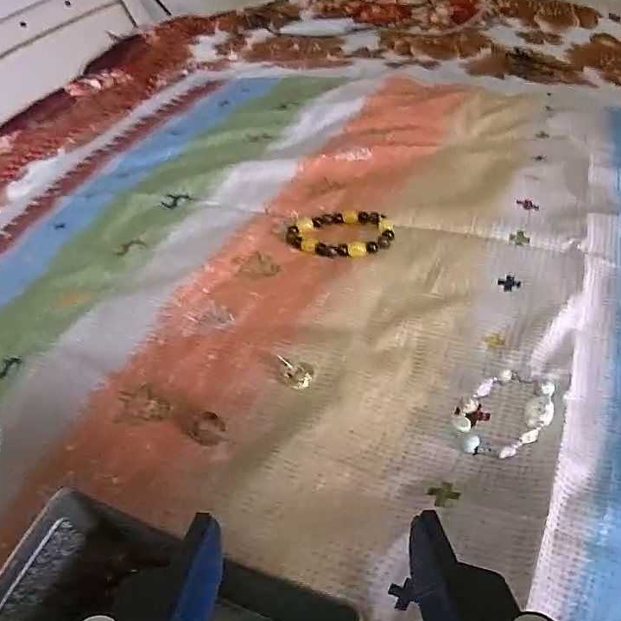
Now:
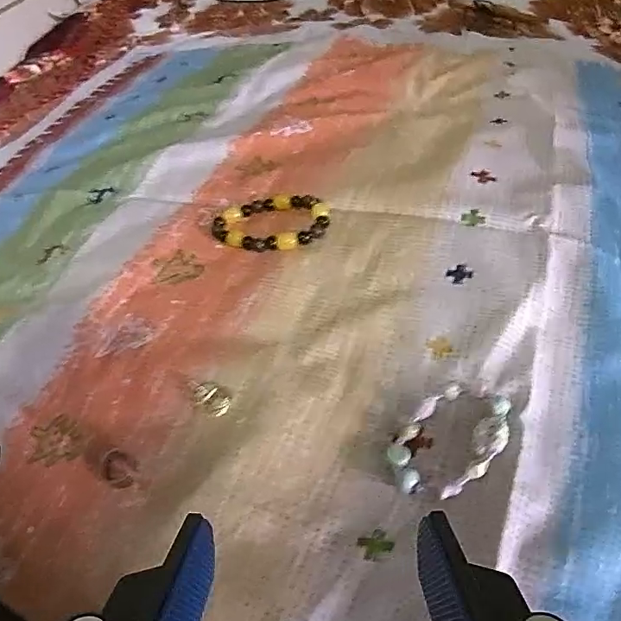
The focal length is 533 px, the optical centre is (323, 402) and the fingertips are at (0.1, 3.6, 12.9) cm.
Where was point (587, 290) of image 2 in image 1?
[618, 301]
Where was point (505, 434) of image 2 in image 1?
[551, 410]
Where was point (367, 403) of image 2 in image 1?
[432, 383]
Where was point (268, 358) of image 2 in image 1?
[343, 343]
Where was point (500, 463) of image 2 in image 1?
[548, 432]
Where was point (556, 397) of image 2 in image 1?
[593, 385]
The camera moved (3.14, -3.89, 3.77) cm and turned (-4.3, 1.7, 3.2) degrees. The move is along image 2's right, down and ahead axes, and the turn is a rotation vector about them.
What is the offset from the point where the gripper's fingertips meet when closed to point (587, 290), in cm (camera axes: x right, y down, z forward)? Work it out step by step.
Same point in image 1: (618, 301)
Lens distortion: too large to triangulate
Estimated depth ≈ 29.4 cm
Right of the camera ≈ 16.3 cm
Down from the camera ≈ -6.9 cm
Offset = (right, down, depth) - fingertips = (16.3, -6.9, 29.4) - (0.1, 3.6, 12.9) = (16.2, -10.5, 16.5) cm
Between the fingers? no
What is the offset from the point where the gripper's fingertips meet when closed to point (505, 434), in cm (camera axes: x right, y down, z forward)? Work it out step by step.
Same point in image 1: (551, 410)
Lens distortion: significant, but it mostly cancels in the depth
Without the rotation = (551, 410) rotated by (4.3, -1.7, -3.2) degrees = (532, 358)
Shift in y = 358 - 434 = -76 px
Pixels from centre = 358 - 402 = -44 px
Depth = (focal length * move down - pixels from centre * move ahead) / shift = (533 * (-3.89) - (-44) * 3.77) / (-76) = (-2073.37 - (-165.88)) / (-76) = -1907.49 / (-76) = 25.1 cm
Right of the camera ≈ 8.9 cm
Down from the camera ≈ 1.5 cm
Offset = (right, down, depth) - fingertips = (8.9, 1.5, 25.1) - (0.1, 3.6, 12.9) = (8.8, -2.1, 12.2) cm
Between the fingers? no
